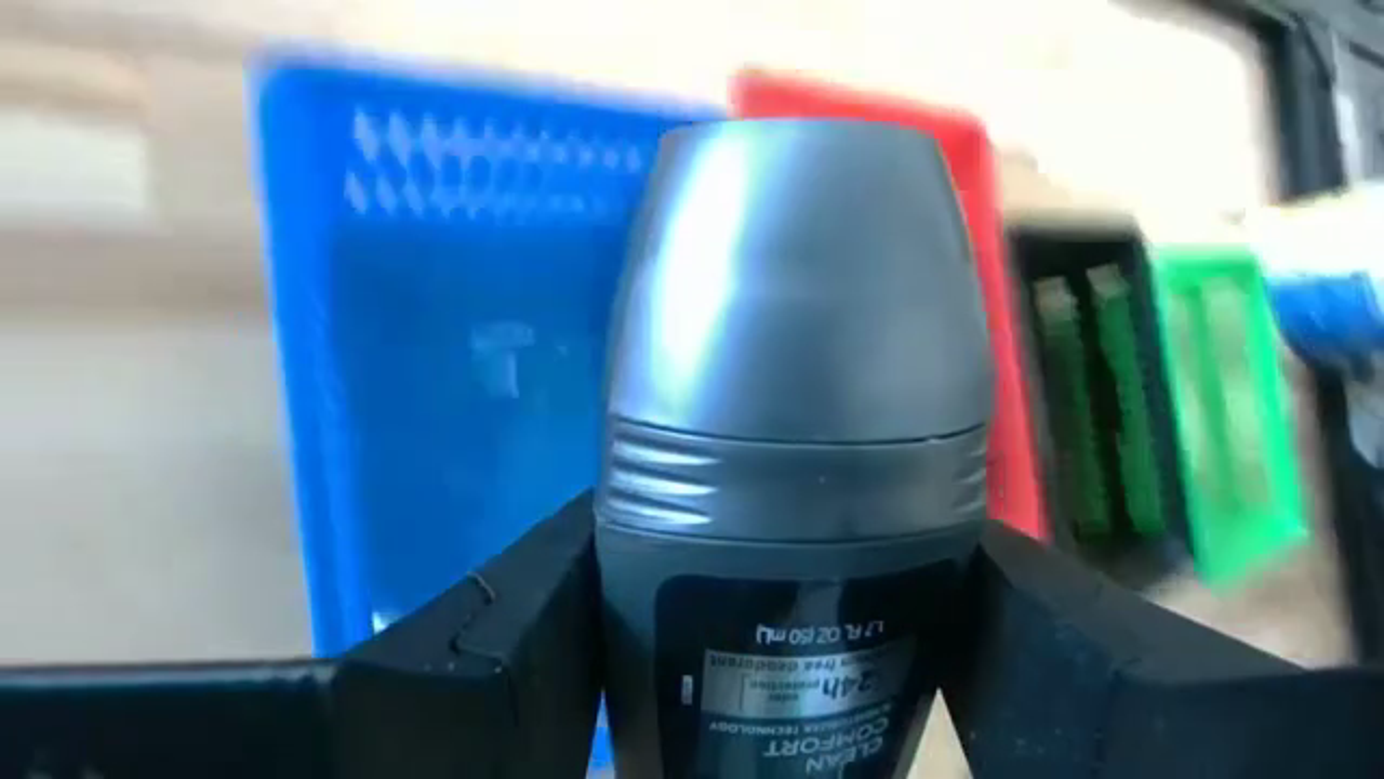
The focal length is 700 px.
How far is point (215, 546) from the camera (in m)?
0.16
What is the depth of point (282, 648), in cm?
16.6
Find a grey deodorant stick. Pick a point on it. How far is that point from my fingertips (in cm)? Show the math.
Where the fingertips would meet: at (763, 519), depth ≈ 11.0 cm
Grey deodorant stick: at (790, 494), depth ≈ 6.8 cm
Ahead = object depth - fingertip depth = 6.8 - 11.0 = -4.2 cm
Right of the fingertips ≈ -0.1 cm
Down from the fingertips ≈ -1.0 cm
Straight-line distance = √(ahead² + right² + down²) = √((-4.2)² + (-0.1)² + (-1.0)²) = 4.3 cm
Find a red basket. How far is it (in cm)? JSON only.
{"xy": [770, 96], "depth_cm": 22.6}
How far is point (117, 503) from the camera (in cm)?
15.3
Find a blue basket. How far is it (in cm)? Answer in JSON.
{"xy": [455, 191], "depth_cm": 18.6}
